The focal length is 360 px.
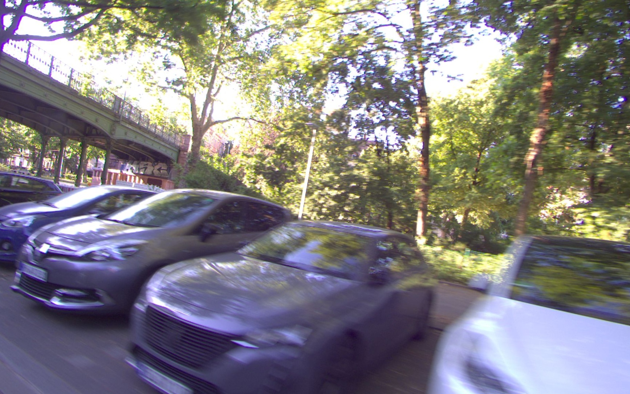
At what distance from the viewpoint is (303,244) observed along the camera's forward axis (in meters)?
4.86

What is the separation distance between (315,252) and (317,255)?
0.09 meters

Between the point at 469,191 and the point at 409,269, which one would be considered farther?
the point at 469,191

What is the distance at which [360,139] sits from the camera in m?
15.6

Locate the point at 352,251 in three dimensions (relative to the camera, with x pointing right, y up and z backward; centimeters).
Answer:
(57, -78, -536)

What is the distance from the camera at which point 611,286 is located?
12.9 ft

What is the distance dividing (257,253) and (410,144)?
12557 millimetres

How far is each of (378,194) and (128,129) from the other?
76.2 feet

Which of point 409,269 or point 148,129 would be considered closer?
point 409,269

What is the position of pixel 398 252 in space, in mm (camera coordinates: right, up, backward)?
(981, -627, -4165)

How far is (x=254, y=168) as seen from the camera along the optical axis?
1785 cm

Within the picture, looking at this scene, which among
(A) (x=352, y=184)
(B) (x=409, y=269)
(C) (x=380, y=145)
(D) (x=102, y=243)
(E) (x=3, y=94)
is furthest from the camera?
(E) (x=3, y=94)

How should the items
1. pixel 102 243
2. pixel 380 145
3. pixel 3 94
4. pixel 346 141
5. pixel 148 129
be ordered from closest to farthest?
pixel 102 243
pixel 346 141
pixel 380 145
pixel 3 94
pixel 148 129

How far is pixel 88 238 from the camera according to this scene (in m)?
3.89

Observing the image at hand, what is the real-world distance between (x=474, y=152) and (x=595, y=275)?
92.8 ft

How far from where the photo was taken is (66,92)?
20.9 metres

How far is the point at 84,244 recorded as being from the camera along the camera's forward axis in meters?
3.81

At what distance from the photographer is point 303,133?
1791cm

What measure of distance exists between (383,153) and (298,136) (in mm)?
4525

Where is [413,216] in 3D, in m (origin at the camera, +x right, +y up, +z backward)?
(3.78, -0.74, -13.78)

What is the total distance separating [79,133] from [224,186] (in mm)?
14695

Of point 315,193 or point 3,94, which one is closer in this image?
point 315,193

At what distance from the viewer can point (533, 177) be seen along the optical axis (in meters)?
11.1
